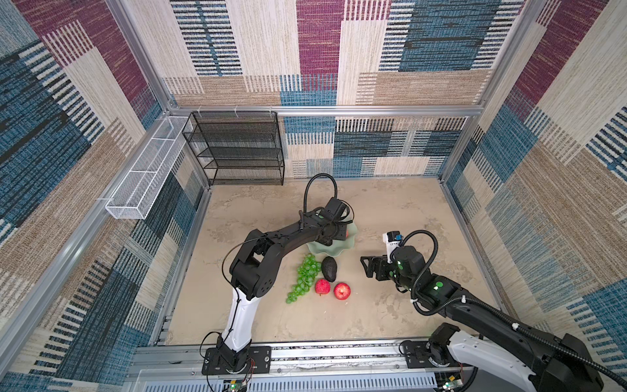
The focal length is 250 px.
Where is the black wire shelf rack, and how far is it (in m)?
(233, 148), 1.130 m
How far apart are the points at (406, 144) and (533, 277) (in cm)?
67.2
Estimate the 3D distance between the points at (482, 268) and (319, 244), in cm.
65.2
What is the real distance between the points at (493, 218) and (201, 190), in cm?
129.5
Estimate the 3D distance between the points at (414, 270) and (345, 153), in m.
0.698
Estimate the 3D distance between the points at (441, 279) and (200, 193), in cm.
110.9
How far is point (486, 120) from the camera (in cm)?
96.2
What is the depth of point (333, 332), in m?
0.799
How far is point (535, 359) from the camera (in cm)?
43.0
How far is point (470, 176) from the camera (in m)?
1.071
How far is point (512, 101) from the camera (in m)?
0.828
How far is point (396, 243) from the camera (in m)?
0.723
